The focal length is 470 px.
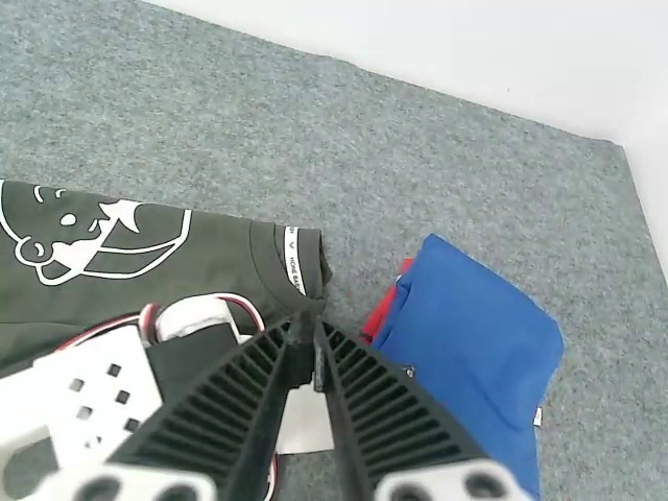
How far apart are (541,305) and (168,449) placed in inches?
16.95

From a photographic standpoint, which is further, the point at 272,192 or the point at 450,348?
the point at 272,192

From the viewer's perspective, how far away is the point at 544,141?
57.4 centimetres

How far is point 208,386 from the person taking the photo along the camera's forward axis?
0.320ft

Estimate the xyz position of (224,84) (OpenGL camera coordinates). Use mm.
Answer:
(-115, 161, -456)

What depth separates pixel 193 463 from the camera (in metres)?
0.08

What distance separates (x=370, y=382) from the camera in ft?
0.35

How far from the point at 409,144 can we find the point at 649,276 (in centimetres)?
30.3

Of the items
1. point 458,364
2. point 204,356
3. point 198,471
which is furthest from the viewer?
point 458,364

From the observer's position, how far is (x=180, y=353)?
0.14 m

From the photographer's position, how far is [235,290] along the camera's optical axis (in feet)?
1.19

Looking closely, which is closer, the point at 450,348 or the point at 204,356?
the point at 204,356

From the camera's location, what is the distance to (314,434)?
0.671 ft

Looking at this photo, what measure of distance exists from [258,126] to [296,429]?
314mm

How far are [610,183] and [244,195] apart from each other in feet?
1.46

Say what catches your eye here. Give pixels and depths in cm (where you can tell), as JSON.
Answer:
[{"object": "small white tag", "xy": [538, 418]}, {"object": "blue shirt", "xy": [470, 324], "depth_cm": 36.0}]

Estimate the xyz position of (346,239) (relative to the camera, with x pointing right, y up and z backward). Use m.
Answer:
(0.002, 0.010, -0.416)

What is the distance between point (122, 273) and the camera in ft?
1.11
